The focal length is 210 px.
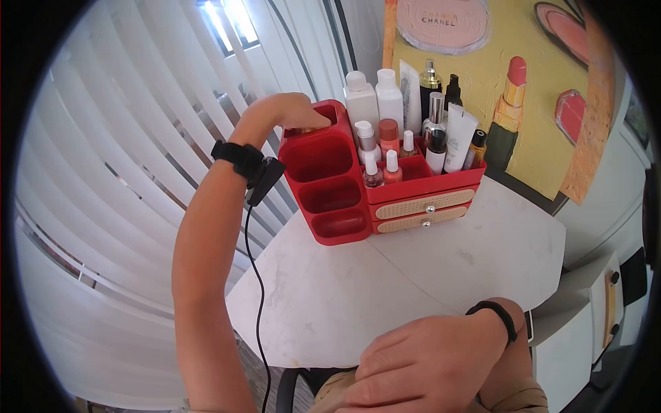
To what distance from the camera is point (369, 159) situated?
301 millimetres

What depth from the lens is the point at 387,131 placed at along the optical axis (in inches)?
12.00

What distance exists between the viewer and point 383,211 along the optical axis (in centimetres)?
36.5

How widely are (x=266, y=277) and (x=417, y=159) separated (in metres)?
0.412

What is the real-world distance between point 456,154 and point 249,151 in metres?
0.290

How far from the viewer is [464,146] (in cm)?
26.3

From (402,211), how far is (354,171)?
11.2 cm

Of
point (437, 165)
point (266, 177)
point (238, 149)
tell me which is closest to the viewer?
point (238, 149)

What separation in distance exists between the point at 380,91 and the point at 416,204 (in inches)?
7.98

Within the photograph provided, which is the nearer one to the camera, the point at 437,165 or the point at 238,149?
the point at 238,149

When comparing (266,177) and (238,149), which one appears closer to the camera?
(238,149)

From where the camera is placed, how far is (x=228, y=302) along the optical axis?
1.483 ft

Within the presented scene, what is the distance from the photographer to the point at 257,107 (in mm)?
201

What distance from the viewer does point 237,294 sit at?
46.0 cm

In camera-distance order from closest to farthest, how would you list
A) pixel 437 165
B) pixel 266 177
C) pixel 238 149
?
pixel 238 149 < pixel 266 177 < pixel 437 165

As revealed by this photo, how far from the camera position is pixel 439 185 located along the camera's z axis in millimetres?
320

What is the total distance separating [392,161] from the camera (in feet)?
0.995

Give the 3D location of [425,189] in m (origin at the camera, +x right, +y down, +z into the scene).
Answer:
(0.145, -0.045, 0.328)

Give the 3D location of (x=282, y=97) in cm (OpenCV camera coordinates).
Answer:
(-6.8, -14.4, 22.0)

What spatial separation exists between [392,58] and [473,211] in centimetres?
67.8

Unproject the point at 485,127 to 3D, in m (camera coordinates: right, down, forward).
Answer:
(0.526, -0.317, 0.570)

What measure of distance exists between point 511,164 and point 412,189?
56.8cm
